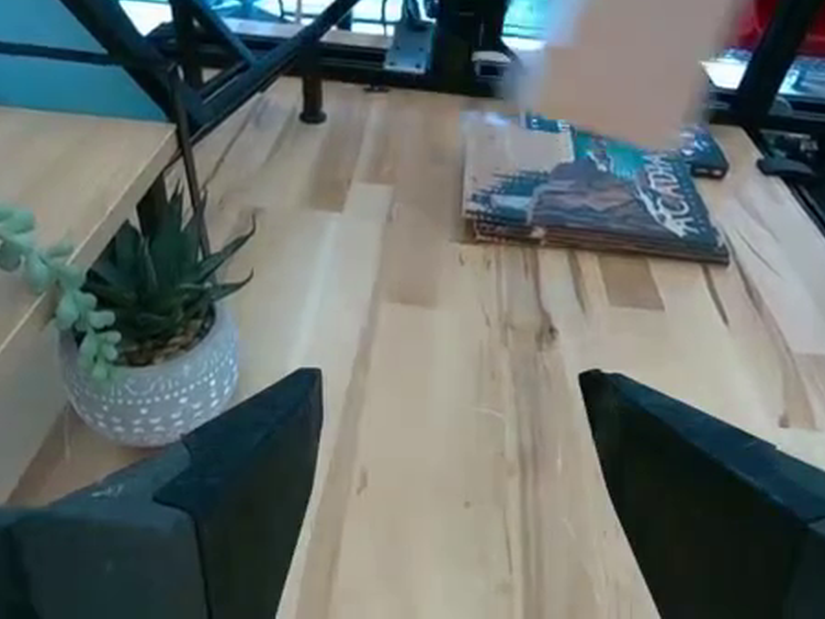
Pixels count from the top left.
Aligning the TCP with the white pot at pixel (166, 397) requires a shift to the left.
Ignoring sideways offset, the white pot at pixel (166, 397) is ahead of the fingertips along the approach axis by 0.181 metres.
